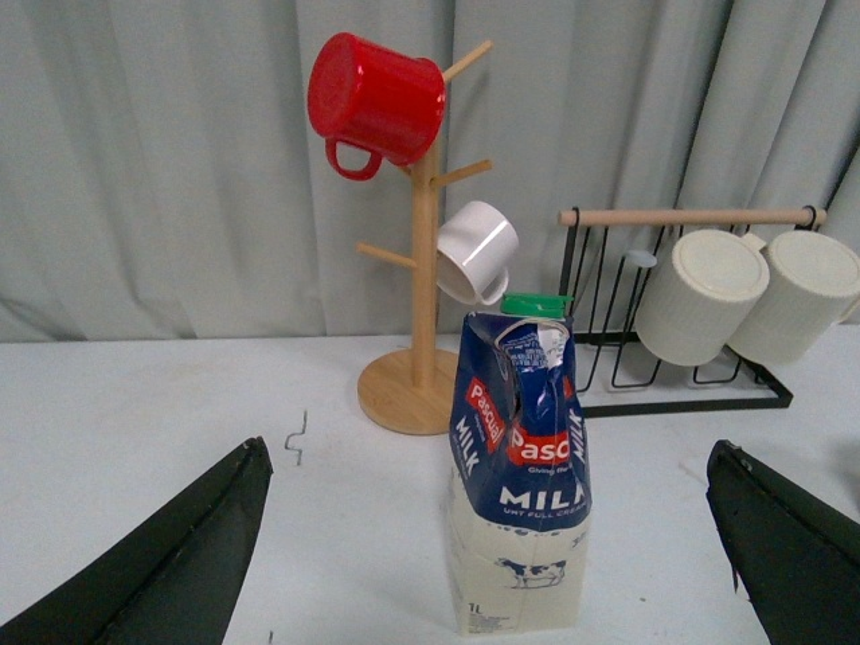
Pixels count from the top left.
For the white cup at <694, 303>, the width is 75 mm.
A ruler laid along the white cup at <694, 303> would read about 116 mm.
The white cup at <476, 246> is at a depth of 451 mm.
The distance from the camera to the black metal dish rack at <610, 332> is 614 mm.
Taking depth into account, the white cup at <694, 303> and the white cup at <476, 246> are 176 mm apart.
